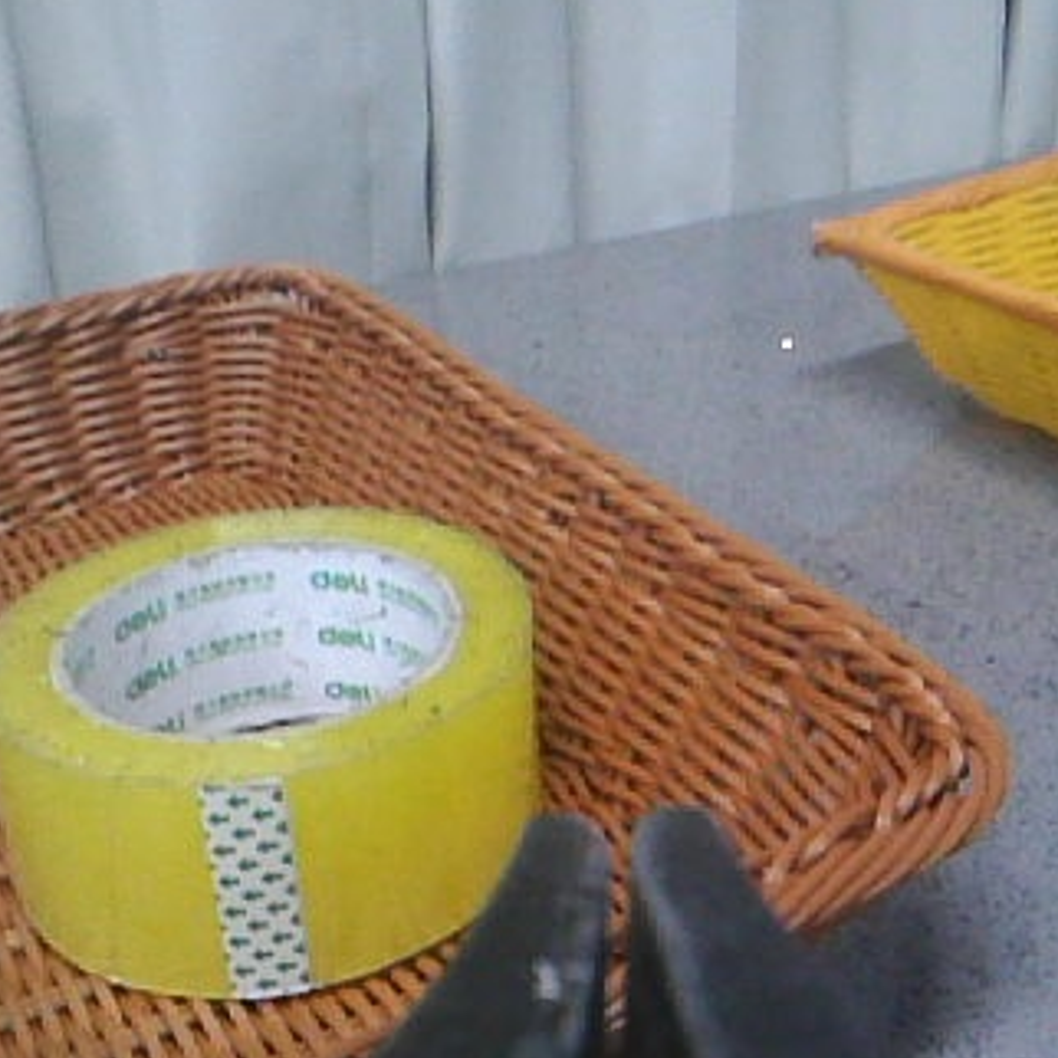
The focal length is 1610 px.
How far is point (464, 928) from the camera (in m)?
0.320
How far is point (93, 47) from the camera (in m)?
0.643
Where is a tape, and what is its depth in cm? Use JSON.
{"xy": [244, 773], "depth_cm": 28.0}
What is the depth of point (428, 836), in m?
0.302
